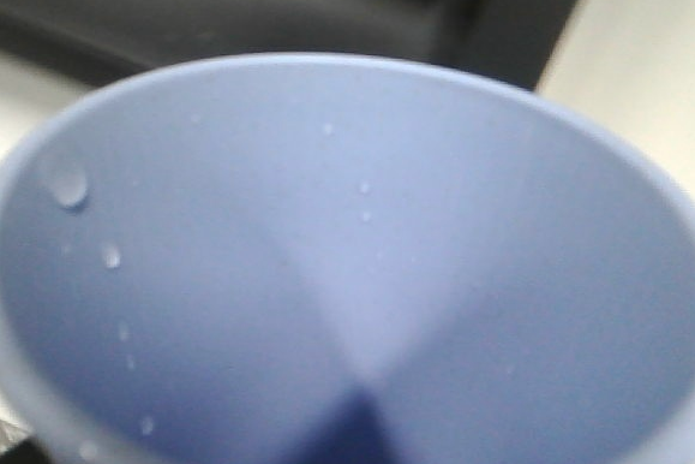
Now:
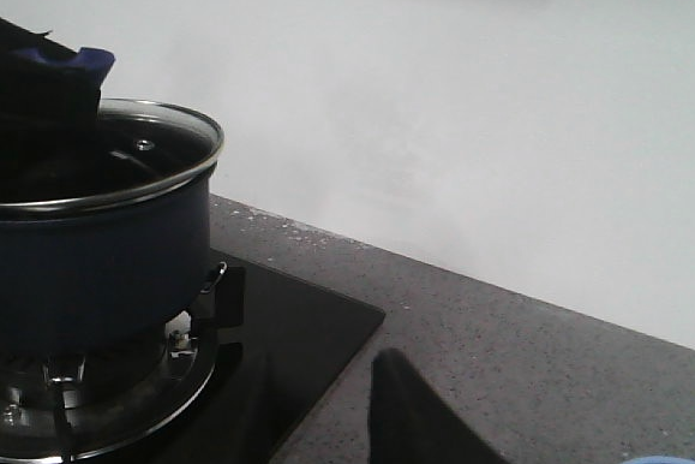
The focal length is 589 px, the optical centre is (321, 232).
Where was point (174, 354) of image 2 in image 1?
out of view
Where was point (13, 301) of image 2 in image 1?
out of view
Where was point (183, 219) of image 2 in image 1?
out of view
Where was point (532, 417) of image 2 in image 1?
out of view
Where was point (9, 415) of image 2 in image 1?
out of view
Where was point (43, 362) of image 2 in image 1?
out of view
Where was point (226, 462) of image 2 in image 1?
on the gripper
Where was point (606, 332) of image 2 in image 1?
out of view
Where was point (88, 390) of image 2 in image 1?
out of view
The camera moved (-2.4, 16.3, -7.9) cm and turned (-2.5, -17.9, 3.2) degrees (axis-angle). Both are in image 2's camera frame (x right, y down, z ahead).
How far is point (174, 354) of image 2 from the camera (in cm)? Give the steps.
Same point in image 1: out of view, so can't triangulate
Depth ≈ 38.7 cm
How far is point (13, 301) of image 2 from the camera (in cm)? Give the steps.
Same point in image 1: out of view, so can't triangulate
Depth ≈ 28.0 cm
